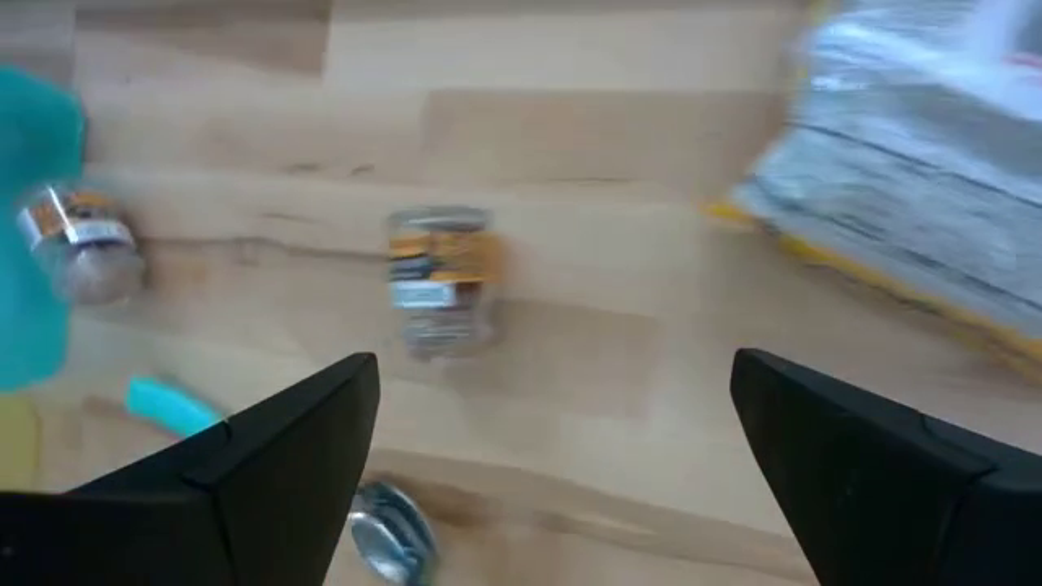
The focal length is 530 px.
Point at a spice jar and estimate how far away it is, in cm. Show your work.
Location: (443, 241)
Edge pixels: (391, 281), (495, 281)
Size in the image = 495 - 391 = 104 px
Actual size ~ 4.0 cm
Depth = focal length * actual size / size in the image = 530 * 4.0 / 104 = 20.4 cm
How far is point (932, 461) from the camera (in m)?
0.07
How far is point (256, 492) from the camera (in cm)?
6.5
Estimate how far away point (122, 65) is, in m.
0.29
